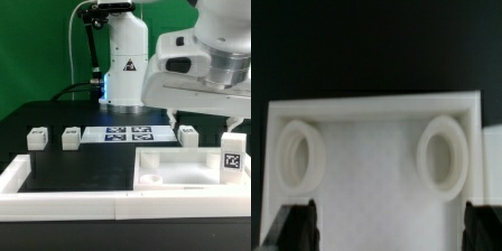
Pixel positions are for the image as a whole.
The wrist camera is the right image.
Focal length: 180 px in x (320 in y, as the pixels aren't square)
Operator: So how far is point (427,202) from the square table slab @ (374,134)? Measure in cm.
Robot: 5.6 cm.
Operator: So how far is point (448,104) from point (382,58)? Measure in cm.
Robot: 6.7 cm.
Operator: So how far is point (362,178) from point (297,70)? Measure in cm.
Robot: 9.0 cm.
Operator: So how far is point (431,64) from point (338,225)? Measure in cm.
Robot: 11.6 cm.
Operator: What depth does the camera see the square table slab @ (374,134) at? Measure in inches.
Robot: 6.3 in.
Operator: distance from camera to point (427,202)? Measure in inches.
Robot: 5.9 in.
